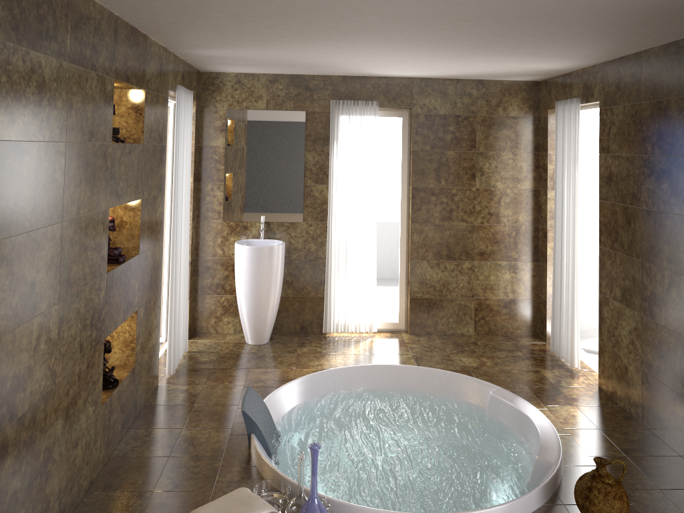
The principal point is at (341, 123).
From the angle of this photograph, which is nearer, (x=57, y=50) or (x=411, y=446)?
(x=57, y=50)

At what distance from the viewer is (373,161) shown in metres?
5.59

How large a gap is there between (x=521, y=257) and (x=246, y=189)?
2762 millimetres

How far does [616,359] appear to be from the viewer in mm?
4187

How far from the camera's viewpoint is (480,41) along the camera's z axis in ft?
12.3

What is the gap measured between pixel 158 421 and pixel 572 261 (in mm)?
3395

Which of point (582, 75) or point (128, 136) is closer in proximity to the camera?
point (128, 136)

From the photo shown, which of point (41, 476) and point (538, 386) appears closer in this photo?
point (41, 476)

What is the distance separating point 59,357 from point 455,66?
3.55 m

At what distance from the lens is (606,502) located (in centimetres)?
252

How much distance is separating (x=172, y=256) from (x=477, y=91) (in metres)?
3.23

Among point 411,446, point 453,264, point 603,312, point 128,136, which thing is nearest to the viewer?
point 411,446

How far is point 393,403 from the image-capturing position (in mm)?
3883

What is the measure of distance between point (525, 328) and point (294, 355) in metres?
2.30

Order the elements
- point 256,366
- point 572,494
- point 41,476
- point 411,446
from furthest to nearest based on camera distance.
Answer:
1. point 256,366
2. point 411,446
3. point 572,494
4. point 41,476

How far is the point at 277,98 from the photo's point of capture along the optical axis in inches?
221

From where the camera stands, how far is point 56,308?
2548mm

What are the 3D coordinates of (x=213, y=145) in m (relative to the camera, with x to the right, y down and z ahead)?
(-1.24, 0.21, 5.57)

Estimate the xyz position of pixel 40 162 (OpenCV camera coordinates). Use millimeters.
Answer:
(-1237, 160, 2368)

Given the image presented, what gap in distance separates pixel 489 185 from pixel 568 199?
2.88 feet

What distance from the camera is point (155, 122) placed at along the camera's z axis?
406cm

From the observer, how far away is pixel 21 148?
2.21 metres

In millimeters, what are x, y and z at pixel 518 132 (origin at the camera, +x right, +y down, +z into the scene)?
(1748, 88, 5711)
